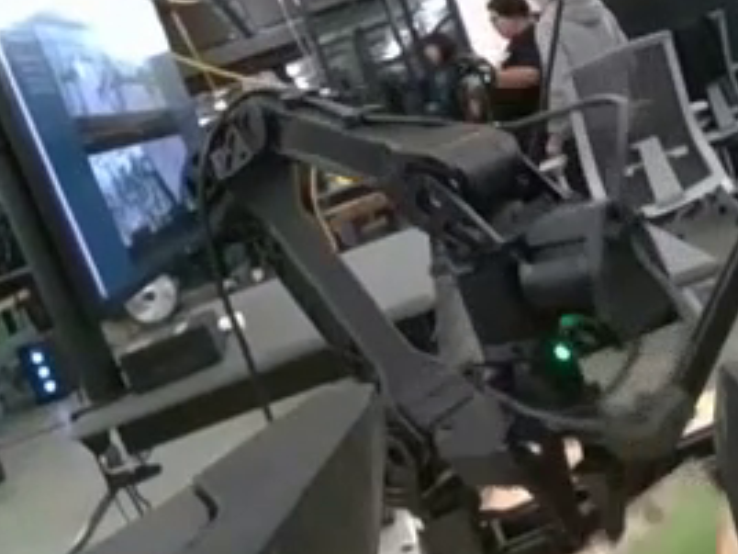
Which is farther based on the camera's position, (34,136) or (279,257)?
(34,136)

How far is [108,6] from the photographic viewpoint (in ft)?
4.574

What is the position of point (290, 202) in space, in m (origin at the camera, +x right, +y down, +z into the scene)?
(-0.057, -0.056, 0.680)

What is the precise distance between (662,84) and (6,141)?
286.8cm

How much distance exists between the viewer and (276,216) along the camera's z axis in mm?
680

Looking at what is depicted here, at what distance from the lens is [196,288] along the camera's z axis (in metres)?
1.274

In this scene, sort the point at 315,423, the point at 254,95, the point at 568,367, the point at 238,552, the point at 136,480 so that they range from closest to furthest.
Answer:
the point at 238,552
the point at 315,423
the point at 568,367
the point at 254,95
the point at 136,480

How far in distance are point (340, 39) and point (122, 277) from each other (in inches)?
164.57

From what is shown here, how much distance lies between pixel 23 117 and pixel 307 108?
19.73 inches

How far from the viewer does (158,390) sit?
43.00 inches

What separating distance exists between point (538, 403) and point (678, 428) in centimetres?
8.4

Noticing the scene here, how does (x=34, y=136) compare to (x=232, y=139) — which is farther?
(x=34, y=136)

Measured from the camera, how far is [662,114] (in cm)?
337.0

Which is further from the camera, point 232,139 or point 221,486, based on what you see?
point 232,139

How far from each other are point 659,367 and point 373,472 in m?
0.456

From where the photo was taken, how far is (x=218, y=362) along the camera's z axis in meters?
1.099

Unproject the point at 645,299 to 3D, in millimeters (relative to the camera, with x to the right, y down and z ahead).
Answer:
(164, 13, 515)

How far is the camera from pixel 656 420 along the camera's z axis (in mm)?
506

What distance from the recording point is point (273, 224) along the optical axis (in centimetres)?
68.0

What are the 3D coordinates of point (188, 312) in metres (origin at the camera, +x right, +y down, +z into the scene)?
(-0.229, 0.045, 1.187)

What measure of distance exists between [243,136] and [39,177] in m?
0.444

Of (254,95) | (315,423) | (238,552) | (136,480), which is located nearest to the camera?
(238,552)

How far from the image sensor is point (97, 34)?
51.17 inches
